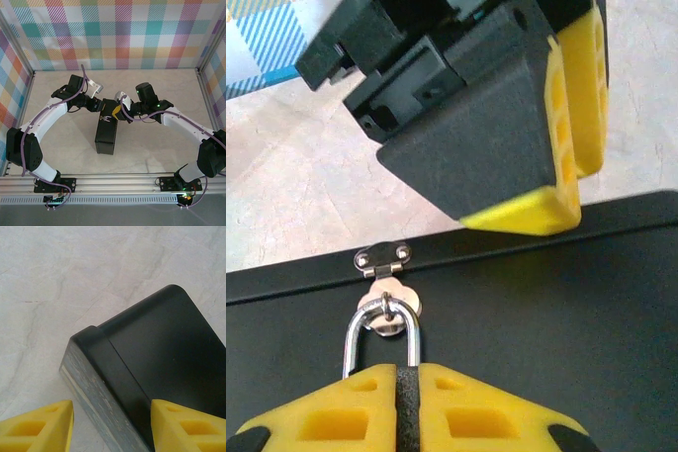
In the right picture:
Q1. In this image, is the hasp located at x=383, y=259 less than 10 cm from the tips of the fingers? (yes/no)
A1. yes

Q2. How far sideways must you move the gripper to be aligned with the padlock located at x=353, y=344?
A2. left 1.8 cm

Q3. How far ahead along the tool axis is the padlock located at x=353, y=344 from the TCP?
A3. about 3.3 cm

